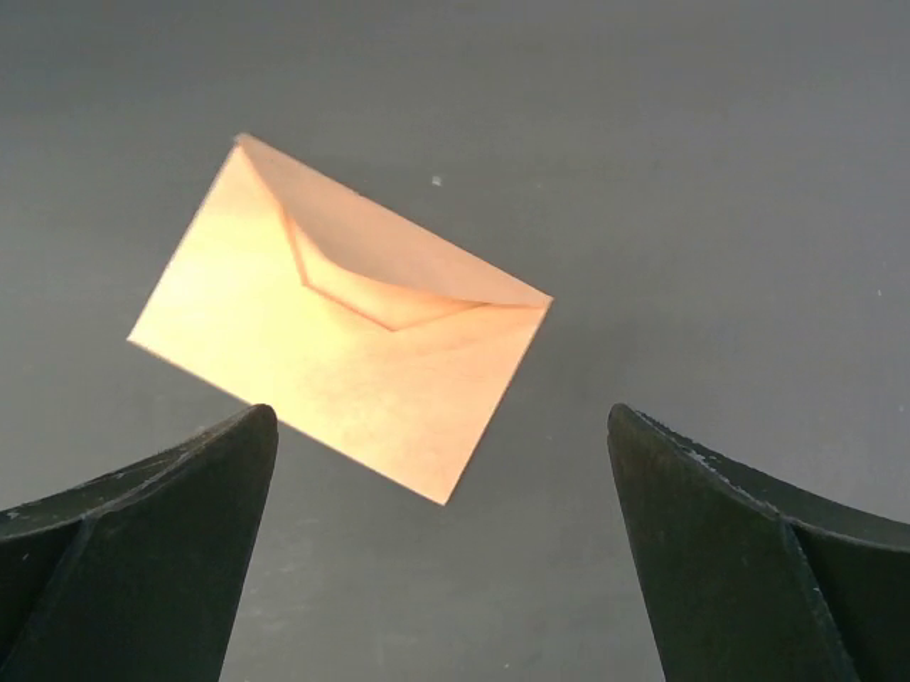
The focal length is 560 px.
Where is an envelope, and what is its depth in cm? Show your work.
Location: (304, 299)
Edge pixels: (185, 236), (498, 402)
Apparent span = sqrt((498 - 185)^2 + (402 - 236)^2) = 354 px
Physical span: about 16.4 cm
Distance from the camera = focal length * physical span / apparent span = 560 * 16.4 / 354 = 25.9 cm
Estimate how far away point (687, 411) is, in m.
0.264
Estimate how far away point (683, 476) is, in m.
0.104
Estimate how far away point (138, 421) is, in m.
0.252
